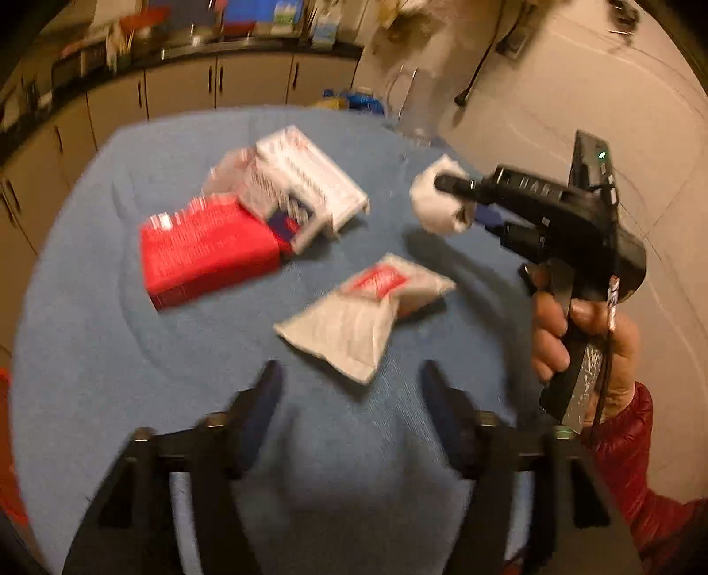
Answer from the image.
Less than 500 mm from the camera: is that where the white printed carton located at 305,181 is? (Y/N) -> Y.
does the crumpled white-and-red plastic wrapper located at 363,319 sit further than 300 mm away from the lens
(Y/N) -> N.
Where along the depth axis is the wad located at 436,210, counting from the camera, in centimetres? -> 20.5 cm.
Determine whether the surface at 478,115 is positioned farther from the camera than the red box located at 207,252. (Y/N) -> Y.
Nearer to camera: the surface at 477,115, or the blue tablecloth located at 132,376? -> The blue tablecloth located at 132,376.
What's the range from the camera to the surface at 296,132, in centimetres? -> 23.3 cm.
